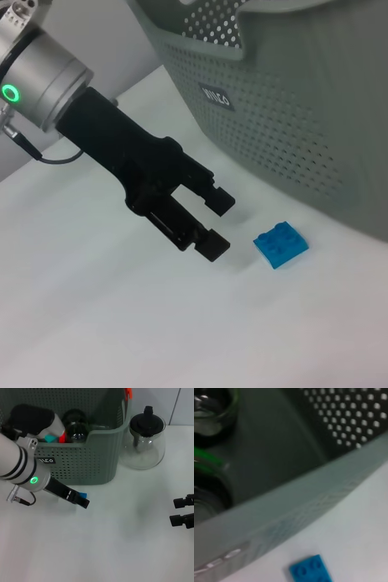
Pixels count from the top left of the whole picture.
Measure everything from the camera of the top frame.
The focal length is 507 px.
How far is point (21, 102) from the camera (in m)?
0.36
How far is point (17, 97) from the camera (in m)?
0.36
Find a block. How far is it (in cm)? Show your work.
Position in the image: (281, 244)
Opposite edges: (263, 254), (298, 232)
Span in the image = sqrt((298 - 263)^2 + (254 - 232)^2) = 41 px
Real span: about 3.1 cm
Distance from the camera = focal length * real span / span in the image = 507 * 3.1 / 41 = 38.3 cm
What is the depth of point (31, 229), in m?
0.64
